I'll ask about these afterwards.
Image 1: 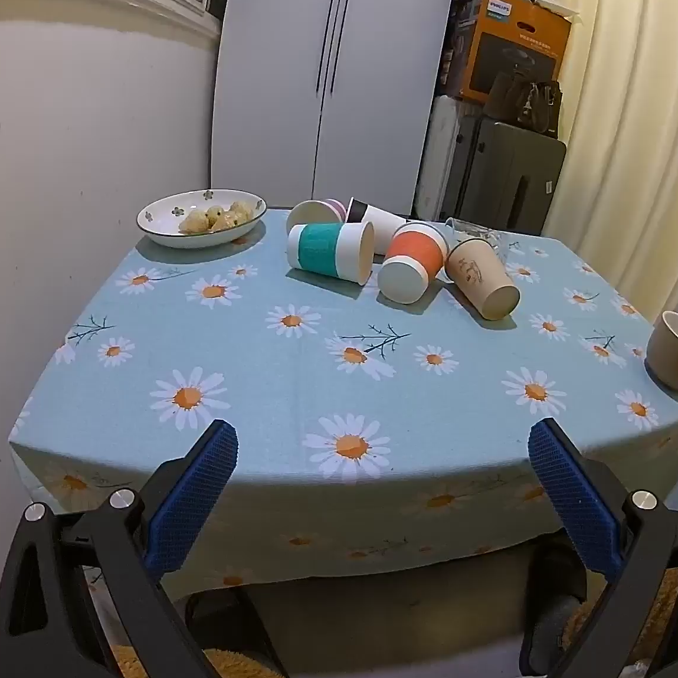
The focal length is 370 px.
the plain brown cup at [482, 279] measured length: 10.5 centimetres
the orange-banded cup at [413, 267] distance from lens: 38.3 centimetres
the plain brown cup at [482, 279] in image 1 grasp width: 6.0 centimetres
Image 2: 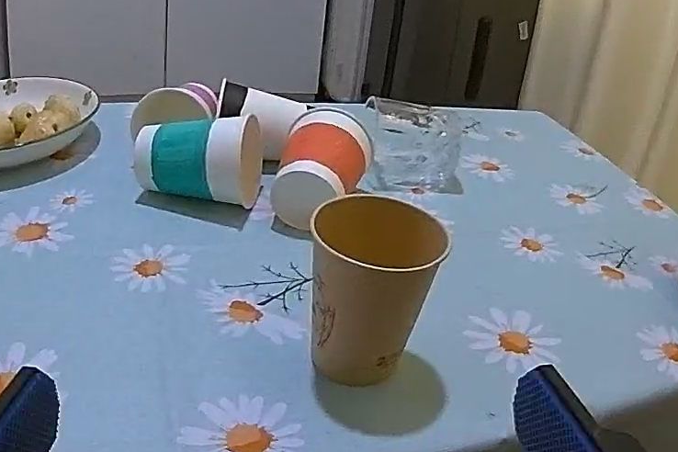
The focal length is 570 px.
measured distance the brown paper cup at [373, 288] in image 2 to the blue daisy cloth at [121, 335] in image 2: 15.4 centimetres
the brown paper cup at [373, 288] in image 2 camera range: 26.1 centimetres
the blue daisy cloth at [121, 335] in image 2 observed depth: 32.0 centimetres
